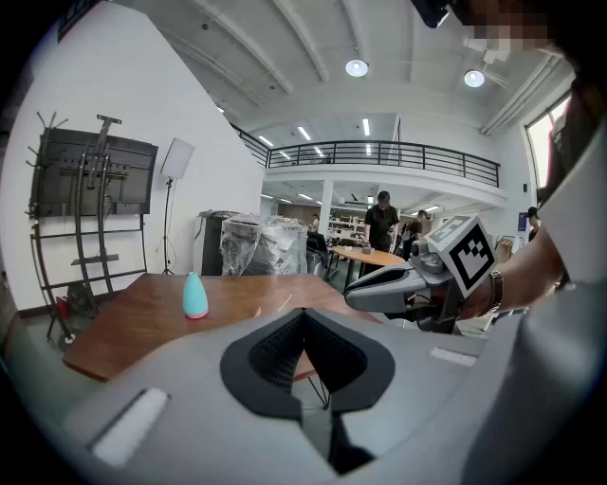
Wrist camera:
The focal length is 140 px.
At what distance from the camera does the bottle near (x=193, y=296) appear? Approx. 0.36 m
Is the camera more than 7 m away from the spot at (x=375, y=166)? No
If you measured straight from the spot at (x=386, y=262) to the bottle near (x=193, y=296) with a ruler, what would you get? Approx. 1.71 m
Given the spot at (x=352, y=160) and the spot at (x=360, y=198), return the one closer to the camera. The spot at (x=352, y=160)
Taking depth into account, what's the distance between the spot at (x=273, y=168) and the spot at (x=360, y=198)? Approx. 3.21 m
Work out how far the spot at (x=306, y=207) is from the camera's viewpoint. Approx. 5.99 m
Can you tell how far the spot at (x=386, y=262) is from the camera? Approx. 1.49 m
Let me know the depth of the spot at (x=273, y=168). Approx. 4.71 m
